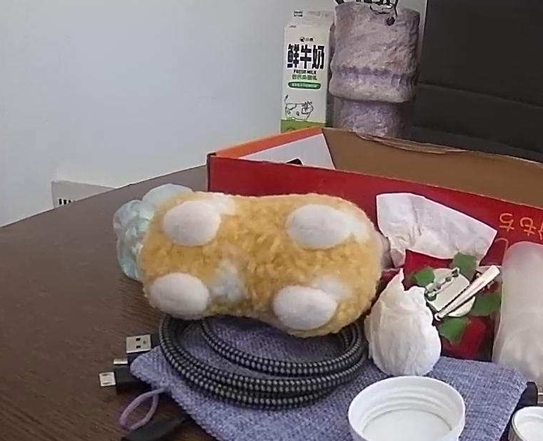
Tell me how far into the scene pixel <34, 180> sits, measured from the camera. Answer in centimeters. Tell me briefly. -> It's roughly 142.6 centimeters from the lens.
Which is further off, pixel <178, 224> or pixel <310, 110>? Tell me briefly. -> Pixel <310, 110> is the more distant one.
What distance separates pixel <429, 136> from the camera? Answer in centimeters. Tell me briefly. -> It's 71.2 centimeters away.
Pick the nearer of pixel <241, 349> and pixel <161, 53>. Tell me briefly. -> The closer one is pixel <241, 349>.
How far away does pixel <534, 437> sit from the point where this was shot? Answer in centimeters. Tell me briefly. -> About 17.1 centimeters.
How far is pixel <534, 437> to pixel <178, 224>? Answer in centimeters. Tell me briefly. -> It's about 16.5 centimeters.
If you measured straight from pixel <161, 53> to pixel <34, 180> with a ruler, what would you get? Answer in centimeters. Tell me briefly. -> Estimated: 60.7 centimeters.
